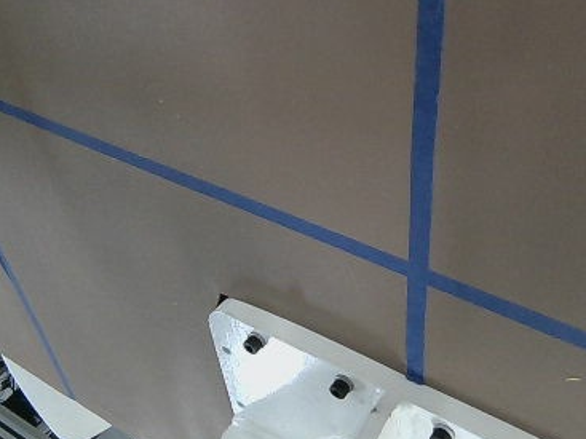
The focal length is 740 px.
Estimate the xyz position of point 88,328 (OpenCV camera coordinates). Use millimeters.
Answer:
(-172, 92, 621)

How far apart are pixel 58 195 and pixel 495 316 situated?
12.23 inches

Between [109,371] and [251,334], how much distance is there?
27.9cm

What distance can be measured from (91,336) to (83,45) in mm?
318

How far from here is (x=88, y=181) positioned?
461 mm

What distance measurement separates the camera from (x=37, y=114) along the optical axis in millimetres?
448

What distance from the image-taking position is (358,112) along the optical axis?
0.293m

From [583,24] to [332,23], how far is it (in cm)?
9.1

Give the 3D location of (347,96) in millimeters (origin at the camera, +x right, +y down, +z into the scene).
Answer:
(21, -48, 292)

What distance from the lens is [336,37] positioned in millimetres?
278

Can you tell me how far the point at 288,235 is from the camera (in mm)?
370

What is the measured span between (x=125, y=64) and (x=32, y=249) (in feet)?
0.888

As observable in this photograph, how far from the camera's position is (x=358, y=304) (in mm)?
370

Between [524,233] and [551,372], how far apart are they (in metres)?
0.075

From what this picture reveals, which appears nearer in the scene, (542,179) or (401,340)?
(542,179)

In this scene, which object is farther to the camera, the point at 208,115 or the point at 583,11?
the point at 208,115

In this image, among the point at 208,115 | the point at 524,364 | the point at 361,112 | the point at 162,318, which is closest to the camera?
the point at 361,112

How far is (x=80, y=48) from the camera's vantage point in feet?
1.247

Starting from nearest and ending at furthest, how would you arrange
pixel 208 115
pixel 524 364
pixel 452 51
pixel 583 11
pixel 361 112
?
pixel 583 11 → pixel 452 51 → pixel 361 112 → pixel 524 364 → pixel 208 115

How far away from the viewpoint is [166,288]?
1.596 ft

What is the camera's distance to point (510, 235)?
28.4 cm

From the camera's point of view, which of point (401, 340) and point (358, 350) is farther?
point (358, 350)

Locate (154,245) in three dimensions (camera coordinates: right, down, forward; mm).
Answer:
(-86, 16, 461)
